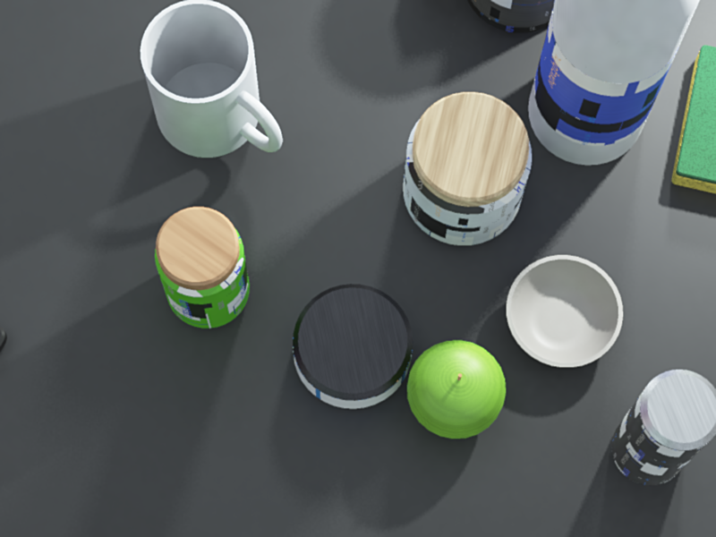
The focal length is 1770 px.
The jar at 466,168 — depth?
1.22 metres
Where along the depth axis is the point at 370,328, counting from the camera?
1.25 metres
what is distance of the can at 353,345 to the camera
1.25 metres
camera to the mug at 204,67 distance pls
1.34 metres
How far off is the point at 192,154 from whoever took this picture?
1.32 metres
